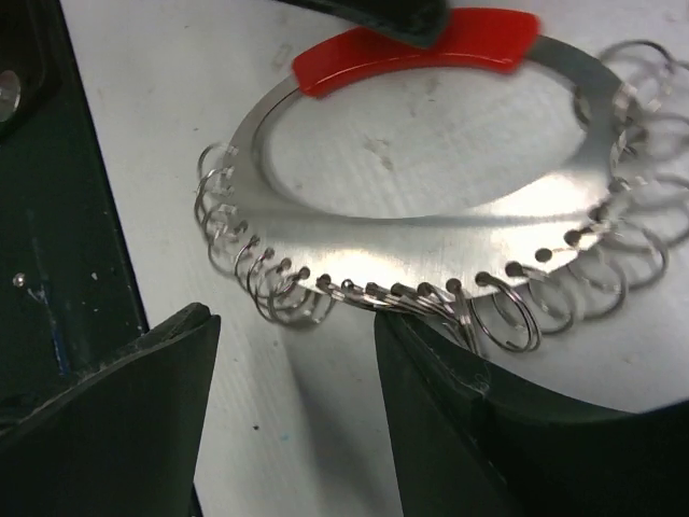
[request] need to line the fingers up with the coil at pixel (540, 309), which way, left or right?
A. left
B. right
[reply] B
